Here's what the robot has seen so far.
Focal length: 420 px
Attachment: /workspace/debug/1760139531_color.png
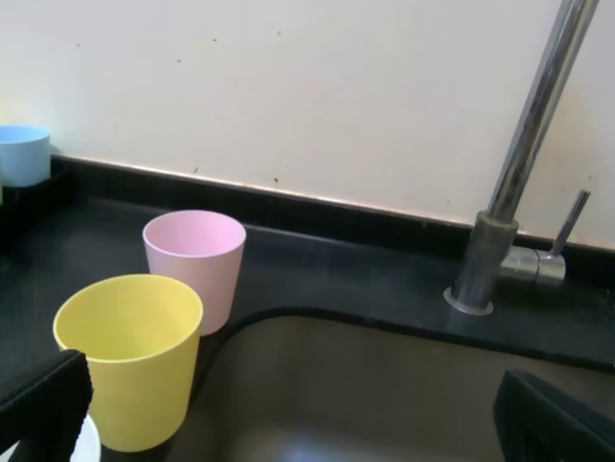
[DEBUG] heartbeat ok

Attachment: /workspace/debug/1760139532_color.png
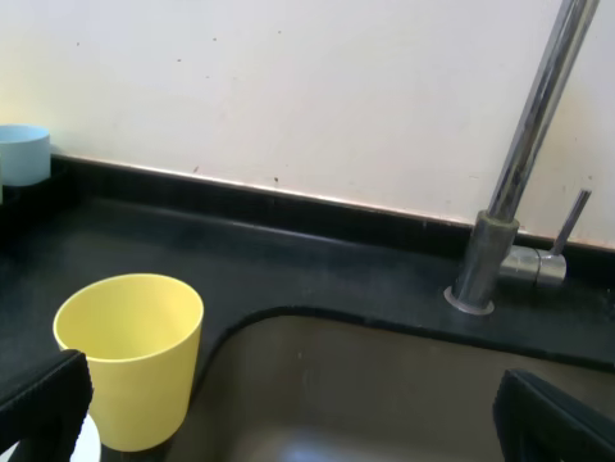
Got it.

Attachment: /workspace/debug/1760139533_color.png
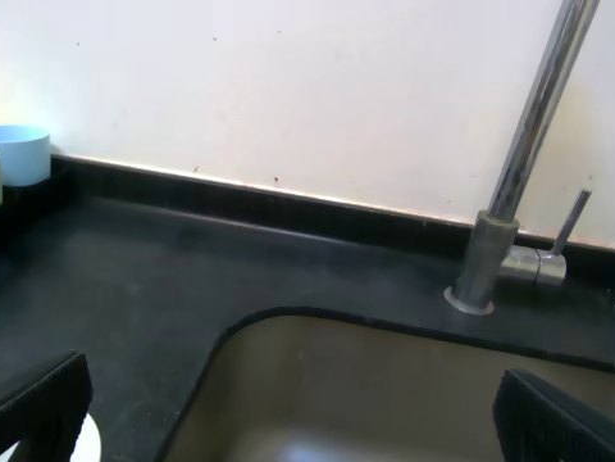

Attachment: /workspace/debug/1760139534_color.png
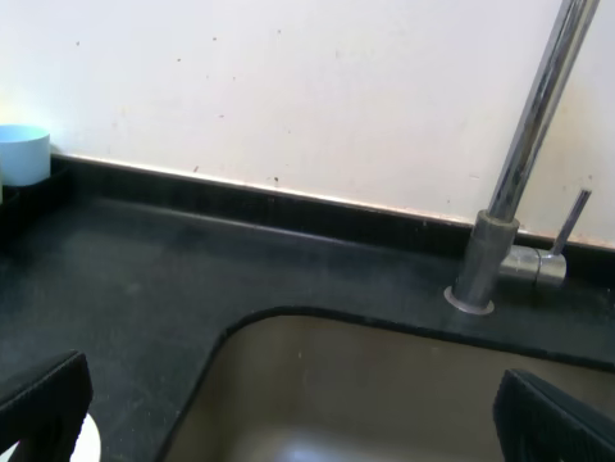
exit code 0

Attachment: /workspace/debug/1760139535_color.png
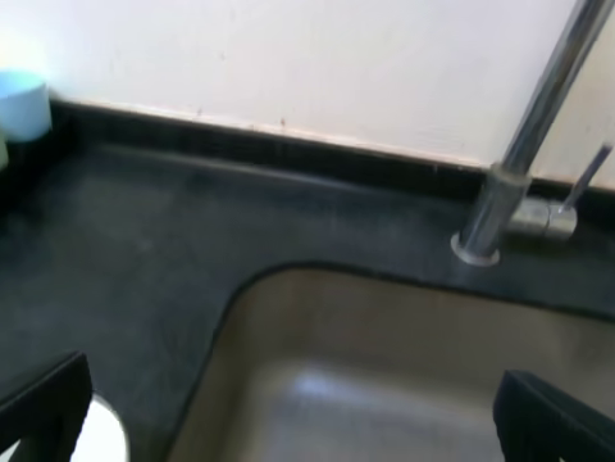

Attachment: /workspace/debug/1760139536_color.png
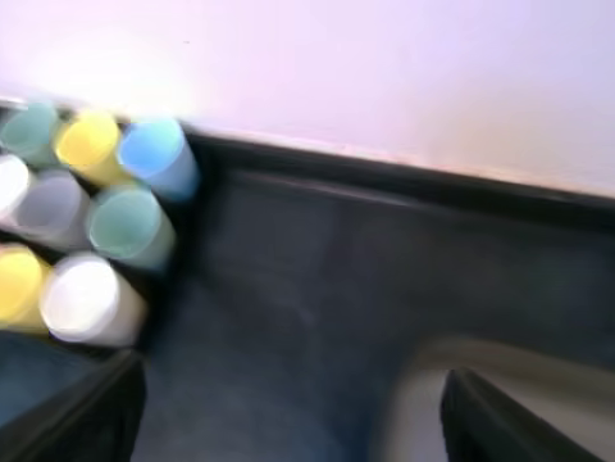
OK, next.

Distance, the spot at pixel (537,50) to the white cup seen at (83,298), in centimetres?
41.7 cm
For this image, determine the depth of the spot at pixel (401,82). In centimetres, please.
34.7 cm
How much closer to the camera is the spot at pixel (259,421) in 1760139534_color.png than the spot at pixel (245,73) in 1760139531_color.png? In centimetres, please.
9.8 cm
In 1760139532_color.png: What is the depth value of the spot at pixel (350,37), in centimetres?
42.8 cm
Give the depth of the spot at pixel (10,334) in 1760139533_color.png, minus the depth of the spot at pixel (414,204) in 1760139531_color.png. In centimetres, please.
-18.4 cm
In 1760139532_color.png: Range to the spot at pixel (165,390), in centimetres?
22.3 cm
